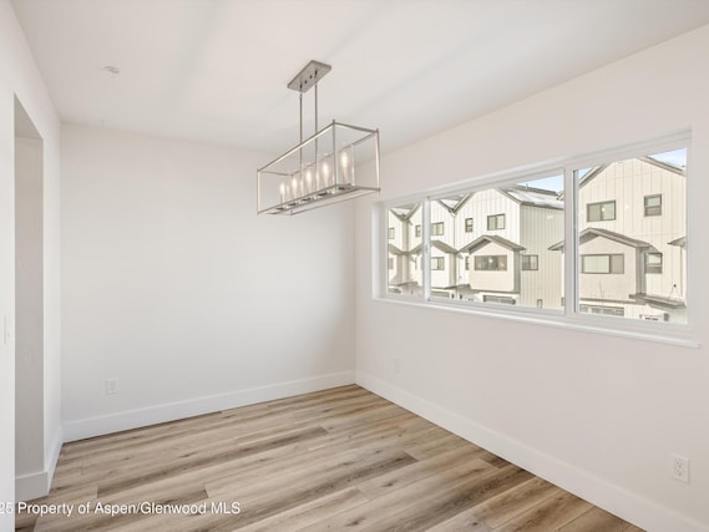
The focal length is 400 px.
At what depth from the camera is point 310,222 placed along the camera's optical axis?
4.41 m

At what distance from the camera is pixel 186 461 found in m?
2.94

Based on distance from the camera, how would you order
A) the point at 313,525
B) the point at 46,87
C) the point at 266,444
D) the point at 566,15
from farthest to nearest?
the point at 266,444 > the point at 46,87 > the point at 313,525 > the point at 566,15

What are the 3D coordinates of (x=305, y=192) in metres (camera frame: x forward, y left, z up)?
(2.33, 0.28, 0.43)

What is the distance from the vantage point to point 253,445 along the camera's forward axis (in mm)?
3172

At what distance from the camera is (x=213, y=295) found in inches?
154

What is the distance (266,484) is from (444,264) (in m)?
2.35

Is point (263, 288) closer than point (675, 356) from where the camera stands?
No

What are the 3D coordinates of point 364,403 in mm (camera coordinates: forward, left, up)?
(4077, -106, -1408)

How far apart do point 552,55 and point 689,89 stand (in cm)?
68

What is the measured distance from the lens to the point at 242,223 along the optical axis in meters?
4.03

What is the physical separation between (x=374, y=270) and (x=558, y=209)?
84.7 inches

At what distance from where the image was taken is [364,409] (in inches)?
154

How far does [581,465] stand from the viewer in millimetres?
2413

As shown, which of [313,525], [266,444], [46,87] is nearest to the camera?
[313,525]

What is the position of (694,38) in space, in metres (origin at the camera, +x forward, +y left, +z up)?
(1.91, -1.68, 1.12)

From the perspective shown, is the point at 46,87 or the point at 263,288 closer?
the point at 46,87

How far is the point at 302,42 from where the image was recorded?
80.4 inches

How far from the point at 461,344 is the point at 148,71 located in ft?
9.58

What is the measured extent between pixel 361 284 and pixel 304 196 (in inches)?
97.4

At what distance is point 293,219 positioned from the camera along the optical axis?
4.31 meters

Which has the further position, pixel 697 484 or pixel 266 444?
pixel 266 444

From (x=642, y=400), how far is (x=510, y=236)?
4.67 feet
